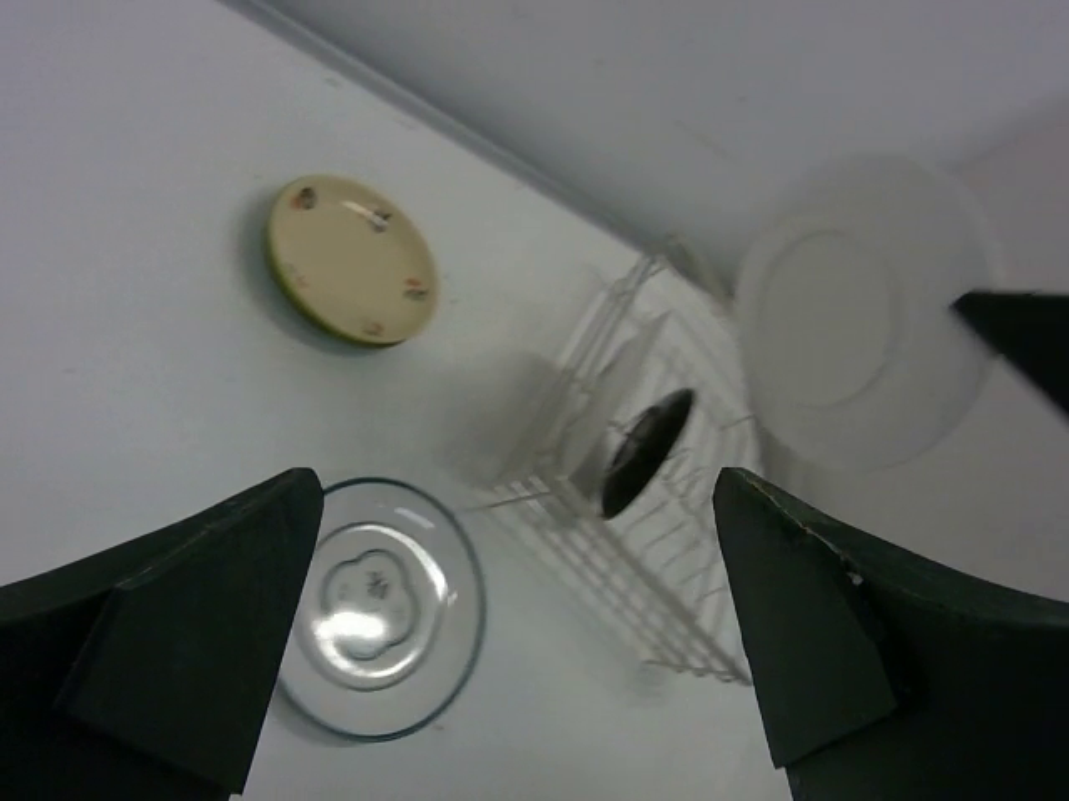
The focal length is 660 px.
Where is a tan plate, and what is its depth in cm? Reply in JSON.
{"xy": [351, 259], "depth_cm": 52.8}
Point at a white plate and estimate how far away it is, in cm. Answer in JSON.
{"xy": [866, 367], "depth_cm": 33.7}
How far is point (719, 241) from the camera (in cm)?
95.1
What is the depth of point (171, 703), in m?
0.090
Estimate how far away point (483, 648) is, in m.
0.514
